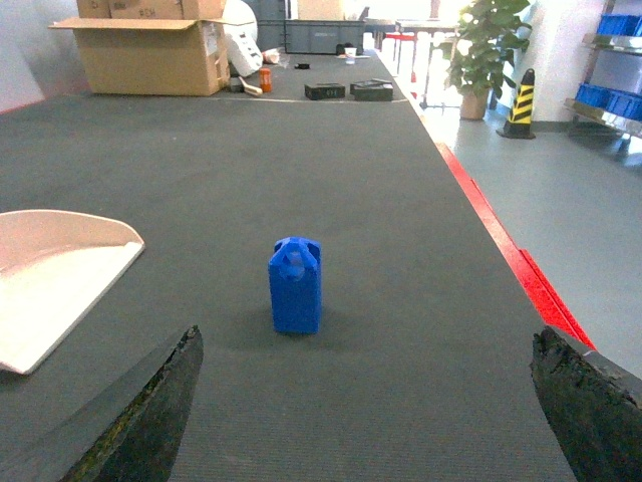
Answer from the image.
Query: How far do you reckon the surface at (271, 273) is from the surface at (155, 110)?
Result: Around 112.5 cm.
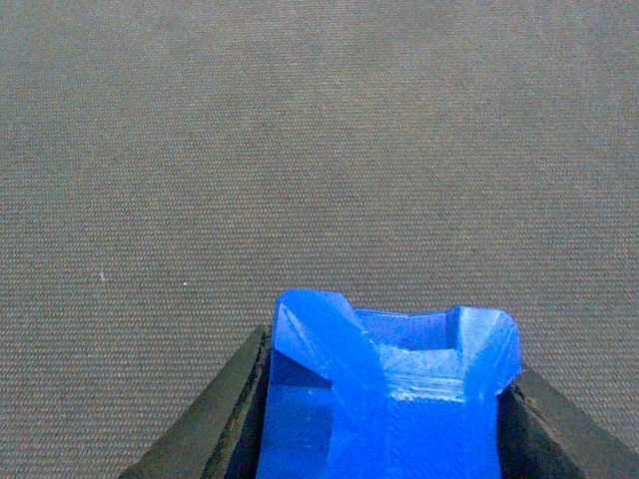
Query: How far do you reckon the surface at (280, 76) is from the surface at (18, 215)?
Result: Around 14.3 cm.
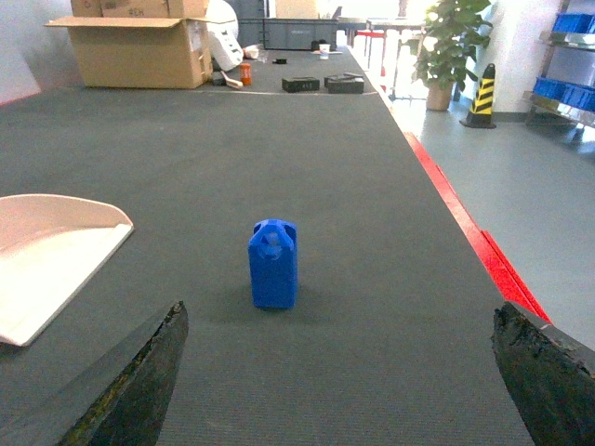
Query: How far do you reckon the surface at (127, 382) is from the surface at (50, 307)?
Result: Around 39.8 cm.
